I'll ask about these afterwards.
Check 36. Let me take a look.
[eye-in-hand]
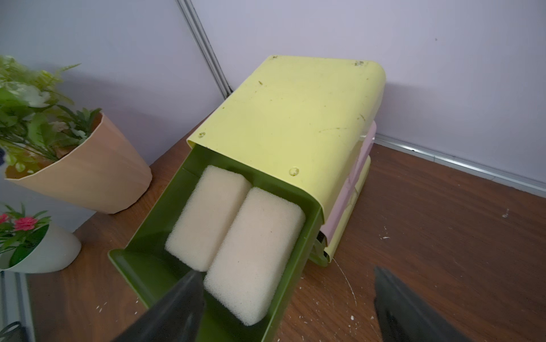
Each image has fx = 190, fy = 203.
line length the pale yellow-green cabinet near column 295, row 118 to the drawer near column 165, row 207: 20 centimetres
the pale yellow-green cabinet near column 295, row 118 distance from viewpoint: 24 centimetres
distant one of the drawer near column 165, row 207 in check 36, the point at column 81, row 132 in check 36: the point at column 81, row 132 in check 36
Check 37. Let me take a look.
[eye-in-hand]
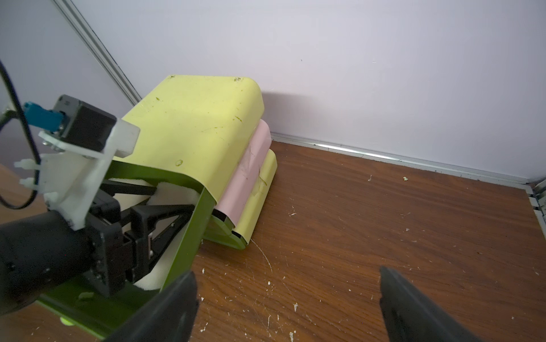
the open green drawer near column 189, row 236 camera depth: 22 centimetres
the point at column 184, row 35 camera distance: 44 centimetres
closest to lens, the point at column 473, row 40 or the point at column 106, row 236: the point at column 106, row 236
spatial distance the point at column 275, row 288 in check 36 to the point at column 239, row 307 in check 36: 4 centimetres
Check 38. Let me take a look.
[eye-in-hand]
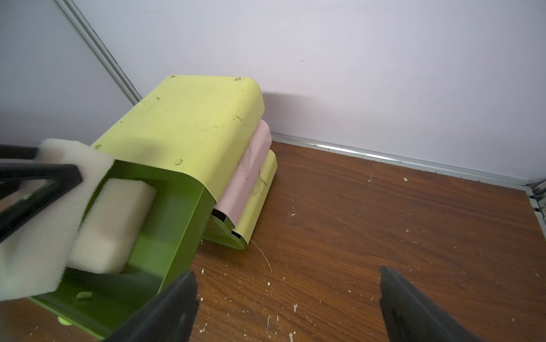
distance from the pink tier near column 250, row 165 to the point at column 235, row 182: 5 centimetres
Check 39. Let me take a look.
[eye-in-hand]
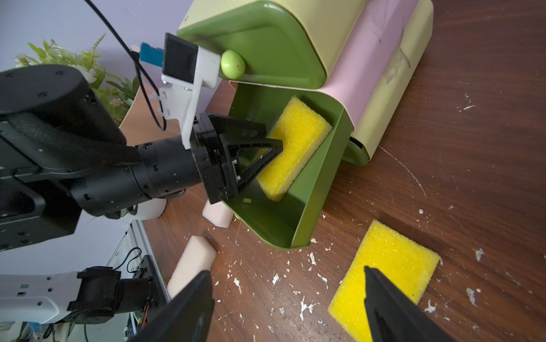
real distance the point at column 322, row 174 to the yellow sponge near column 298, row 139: 7 centimetres
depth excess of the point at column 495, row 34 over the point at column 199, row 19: 5 centimetres
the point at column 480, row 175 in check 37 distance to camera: 42 centimetres
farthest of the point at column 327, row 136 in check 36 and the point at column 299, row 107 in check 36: the point at column 299, row 107 in check 36
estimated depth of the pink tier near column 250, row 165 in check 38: 35 centimetres
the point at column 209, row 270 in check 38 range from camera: 38 centimetres
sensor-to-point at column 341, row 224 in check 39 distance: 27 centimetres
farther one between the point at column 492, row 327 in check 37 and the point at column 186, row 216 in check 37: the point at column 492, row 327 in check 37
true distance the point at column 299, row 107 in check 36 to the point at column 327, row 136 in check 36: 6 centimetres
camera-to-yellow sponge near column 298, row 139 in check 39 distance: 25 centimetres
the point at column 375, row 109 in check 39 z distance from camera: 22 centimetres
